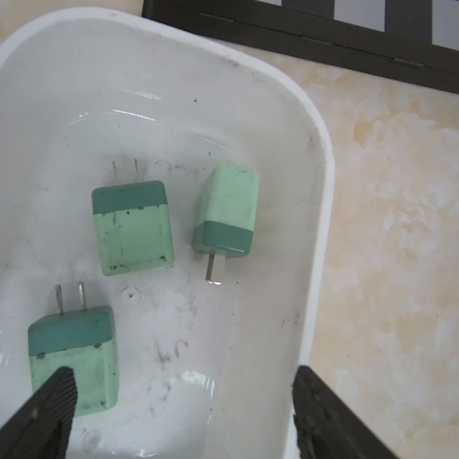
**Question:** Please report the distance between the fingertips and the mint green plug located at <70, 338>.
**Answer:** 7.7 cm

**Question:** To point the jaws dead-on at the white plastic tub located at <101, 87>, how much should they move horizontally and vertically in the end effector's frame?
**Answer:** 5.1 cm left, 7.7 cm up

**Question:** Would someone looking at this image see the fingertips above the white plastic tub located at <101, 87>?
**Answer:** no

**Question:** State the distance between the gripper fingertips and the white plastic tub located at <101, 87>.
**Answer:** 15.7 cm

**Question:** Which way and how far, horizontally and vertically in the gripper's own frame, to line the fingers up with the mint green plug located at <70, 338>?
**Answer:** 5.9 cm left, 2.7 cm down

